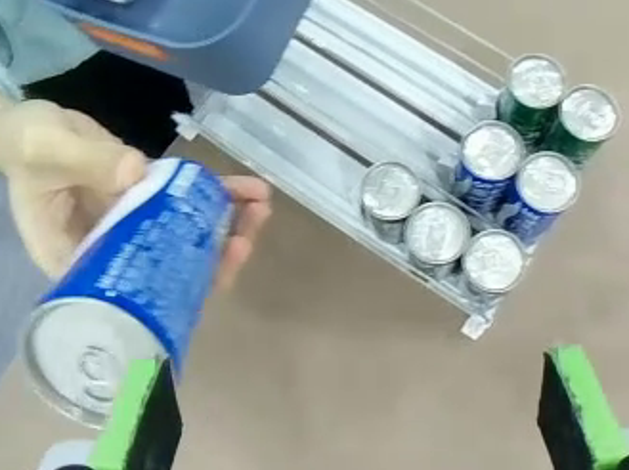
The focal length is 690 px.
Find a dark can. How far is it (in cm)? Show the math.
Location: (530, 98)
Edges: (504, 89), (555, 109)
Size in pixels = sqrt((555 - 504)^2 + (109 - 89)^2) = 55 px
True size ≈ 4.8 cm
Depth = focal length * true size / size in pixels = 690 * 4.8 / 55 = 60.2 cm
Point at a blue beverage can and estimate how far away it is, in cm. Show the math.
Location: (545, 182)
Edges: (516, 176), (559, 216)
Size in pixels = sqrt((559 - 516)^2 + (216 - 176)^2) = 59 px
True size ≈ 4.9 cm
Depth = focal length * true size / size in pixels = 690 * 4.9 / 59 = 57.3 cm
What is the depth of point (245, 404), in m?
0.638
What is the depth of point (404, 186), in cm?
57.2
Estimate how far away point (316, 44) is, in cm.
75.0
